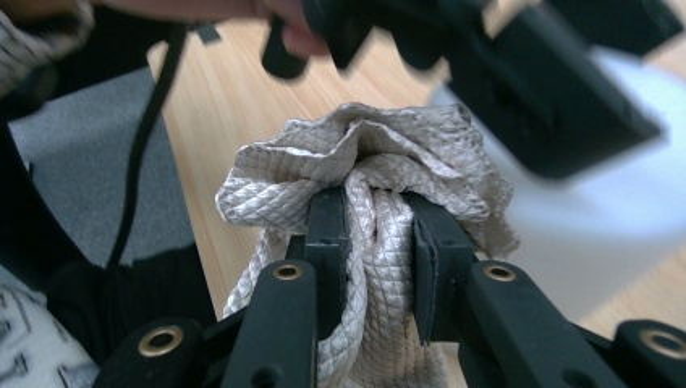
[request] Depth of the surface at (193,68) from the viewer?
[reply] Estimated at 0.371 meters.
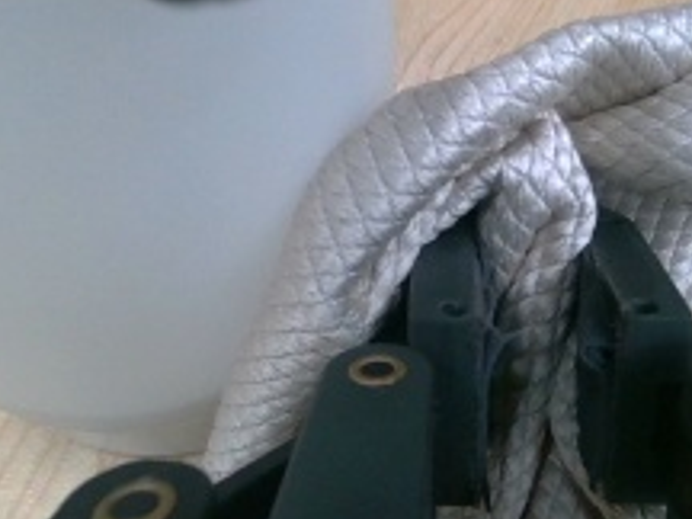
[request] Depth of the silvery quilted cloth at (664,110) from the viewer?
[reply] Estimated at 0.083 meters.
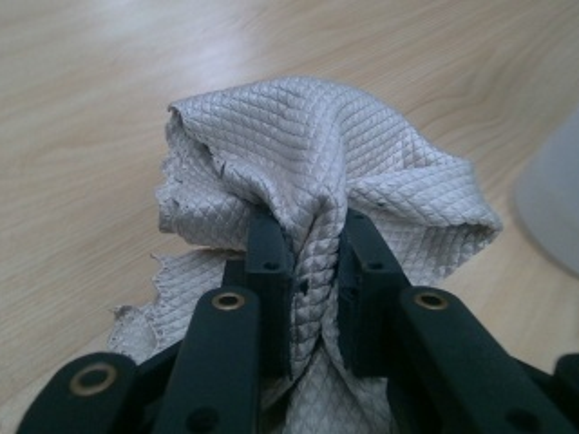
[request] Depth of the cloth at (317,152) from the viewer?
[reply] Estimated at 0.098 meters.
